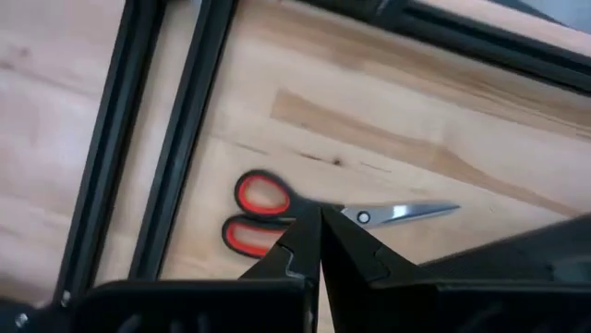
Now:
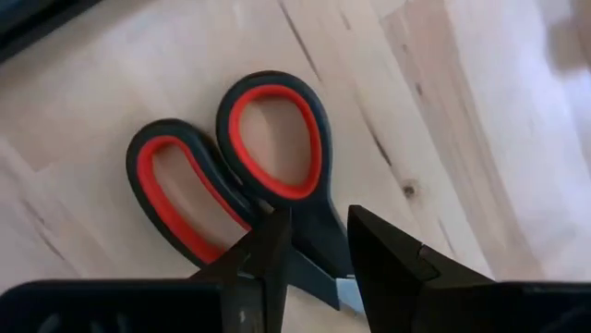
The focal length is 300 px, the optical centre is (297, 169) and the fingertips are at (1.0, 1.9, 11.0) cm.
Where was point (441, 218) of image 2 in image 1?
[361, 160]
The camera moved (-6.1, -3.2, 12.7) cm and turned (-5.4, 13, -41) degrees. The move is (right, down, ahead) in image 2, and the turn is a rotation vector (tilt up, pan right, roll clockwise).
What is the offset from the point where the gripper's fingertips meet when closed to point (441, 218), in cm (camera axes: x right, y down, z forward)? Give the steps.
Same point in image 1: (361, 160)
Lens distortion: small
Corrected for the turn = (361, 160) rotated by (5.4, -13, 41) degrees = (298, 155)
Disparity in x = 298 - 441 = -143 px
Pixels from centre = 298 - 297 = 1 px
Depth = (focal length * move right - pixels from centre * move ahead) / disparity = (300 * (-6.1) - 1 * 12.7) / (-143) = (-1830 - 12.7) / (-143) = -1842.7 / (-143) = 12.9 cm
Right of the camera = (x - centre x) * depth / focal length = (441 - 297) * 12.9 / 300 = 6.2 cm
Down from the camera = (y - centre y) * depth / focal length = (218 - 169) * 12.9 / 300 = 2.1 cm
From the fingertips = (right, down, depth) - fingertips = (6.2, 2.1, 12.9) - (1.0, 1.9, 11.0) = (5.2, 0.2, 1.9) cm
Would the fingertips close on that exact spot? no
